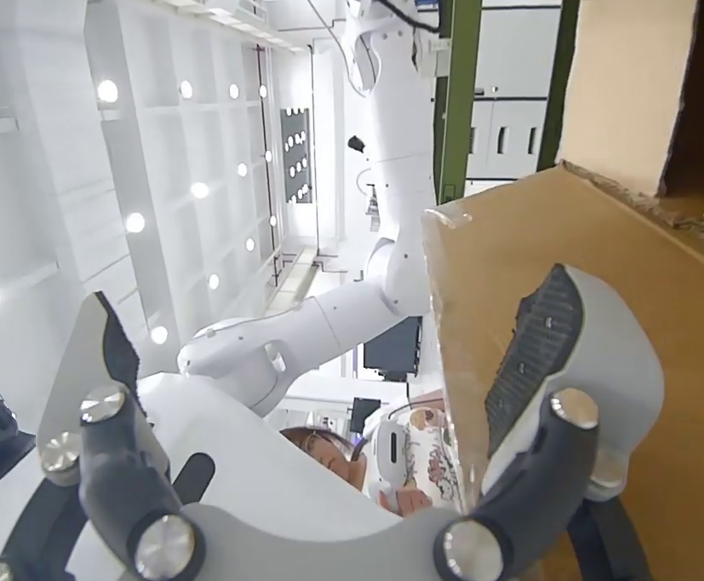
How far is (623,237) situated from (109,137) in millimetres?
5880

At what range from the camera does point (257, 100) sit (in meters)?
7.173

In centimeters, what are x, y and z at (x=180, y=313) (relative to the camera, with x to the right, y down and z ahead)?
(-253.1, 33.6, 582.6)

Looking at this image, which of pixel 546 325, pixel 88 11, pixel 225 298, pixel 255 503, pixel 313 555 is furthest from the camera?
pixel 225 298

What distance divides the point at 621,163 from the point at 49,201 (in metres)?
5.132

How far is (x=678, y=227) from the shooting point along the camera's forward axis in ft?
0.640

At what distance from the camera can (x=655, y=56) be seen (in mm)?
202

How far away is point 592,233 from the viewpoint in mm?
210

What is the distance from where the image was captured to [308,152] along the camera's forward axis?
734.0 cm

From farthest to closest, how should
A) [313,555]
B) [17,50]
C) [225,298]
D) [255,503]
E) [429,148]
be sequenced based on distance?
[225,298] > [17,50] > [429,148] > [255,503] > [313,555]

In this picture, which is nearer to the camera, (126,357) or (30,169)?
(126,357)

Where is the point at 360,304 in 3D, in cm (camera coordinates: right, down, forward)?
(0.8, 2.0, 58.0)

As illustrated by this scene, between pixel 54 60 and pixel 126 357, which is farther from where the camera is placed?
pixel 54 60

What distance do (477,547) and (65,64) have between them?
5637 mm

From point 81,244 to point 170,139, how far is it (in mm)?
1902

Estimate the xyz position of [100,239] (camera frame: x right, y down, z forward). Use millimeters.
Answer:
(-2994, -590, 4608)

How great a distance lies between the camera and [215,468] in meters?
0.321

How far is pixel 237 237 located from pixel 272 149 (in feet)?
6.134

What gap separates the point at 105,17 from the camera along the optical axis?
4.357 metres

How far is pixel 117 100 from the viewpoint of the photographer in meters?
4.646

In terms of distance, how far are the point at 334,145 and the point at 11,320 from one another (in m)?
5.398

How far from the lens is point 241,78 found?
6.722 metres

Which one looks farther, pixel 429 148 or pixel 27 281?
pixel 27 281
